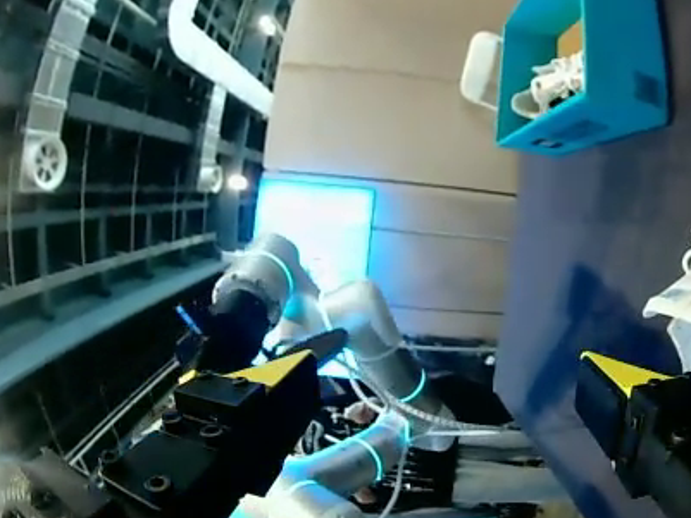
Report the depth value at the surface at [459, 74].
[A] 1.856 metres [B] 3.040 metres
A
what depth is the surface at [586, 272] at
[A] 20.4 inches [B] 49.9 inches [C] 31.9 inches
A
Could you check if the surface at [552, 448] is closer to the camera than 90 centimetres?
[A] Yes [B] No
A
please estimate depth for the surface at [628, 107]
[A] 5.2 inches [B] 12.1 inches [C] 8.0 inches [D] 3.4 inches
B
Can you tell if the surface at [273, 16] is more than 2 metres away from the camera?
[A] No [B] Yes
B
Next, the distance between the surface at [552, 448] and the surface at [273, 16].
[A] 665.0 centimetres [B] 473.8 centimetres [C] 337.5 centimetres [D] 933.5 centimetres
A
